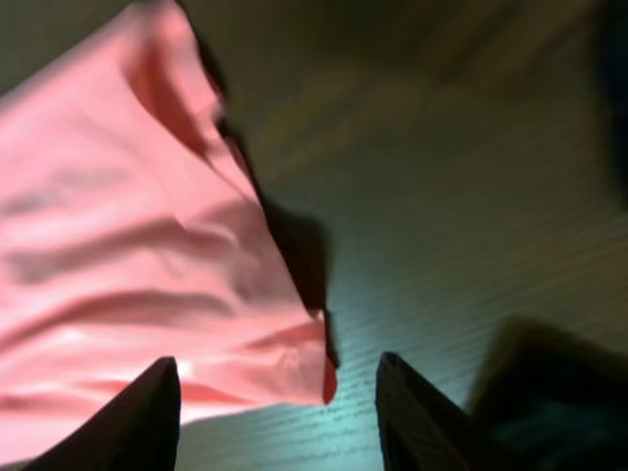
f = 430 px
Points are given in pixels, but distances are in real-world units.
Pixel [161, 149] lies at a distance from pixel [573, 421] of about 23.7 cm.
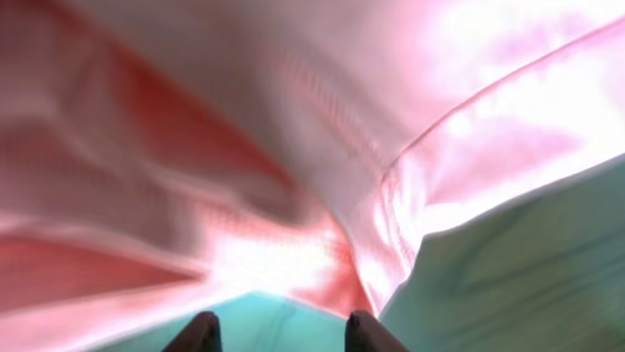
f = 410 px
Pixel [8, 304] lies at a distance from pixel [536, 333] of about 25.7 cm.
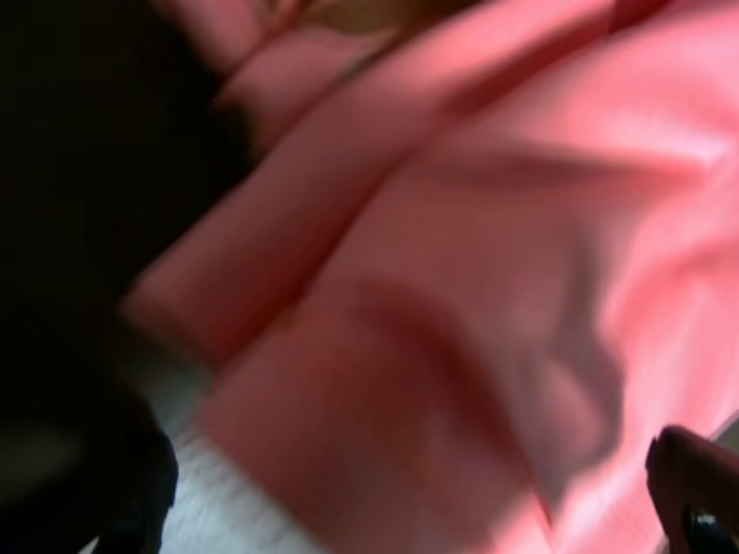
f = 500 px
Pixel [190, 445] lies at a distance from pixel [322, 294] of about 4.1 cm.
